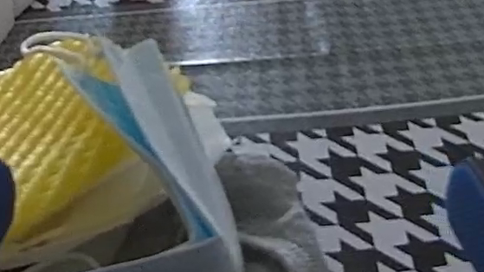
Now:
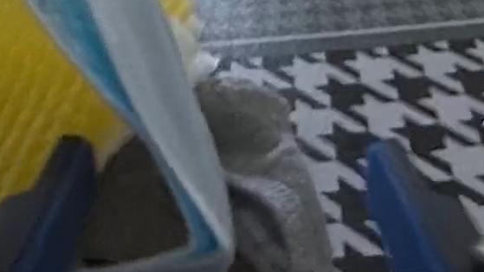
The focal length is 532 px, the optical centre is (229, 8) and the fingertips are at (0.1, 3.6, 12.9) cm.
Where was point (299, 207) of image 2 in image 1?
[308, 263]
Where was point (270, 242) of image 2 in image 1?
out of view
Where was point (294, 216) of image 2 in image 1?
[304, 270]
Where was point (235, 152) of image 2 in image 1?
[251, 217]
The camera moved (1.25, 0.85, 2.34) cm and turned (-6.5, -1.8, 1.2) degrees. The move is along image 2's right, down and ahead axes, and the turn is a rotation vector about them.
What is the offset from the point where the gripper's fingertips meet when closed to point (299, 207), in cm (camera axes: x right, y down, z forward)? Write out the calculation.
Same point in image 1: (308, 263)
Lens distortion: too large to triangulate
Estimated depth ≈ 13.1 cm
Right of the camera ≈ 1.8 cm
Down from the camera ≈ 5.2 cm
From the fingertips = (right, down, depth) - fingertips = (1.8, 5.2, 13.1) - (0.1, 3.6, 12.9) = (1.7, 1.6, 0.2) cm
Is that point where the fingertips would close? maybe
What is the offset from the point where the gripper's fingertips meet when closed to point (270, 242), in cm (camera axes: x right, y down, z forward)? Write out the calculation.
Same point in image 1: out of view, so can't triangulate
Estimated depth ≈ 13.0 cm
Right of the camera ≈ 1.1 cm
Down from the camera ≈ 6.1 cm
From the fingertips = (right, down, depth) - fingertips = (1.1, 6.1, 13.0) - (0.1, 3.6, 12.9) = (1.0, 2.5, 0.1) cm
Is that point where the fingertips would close? no
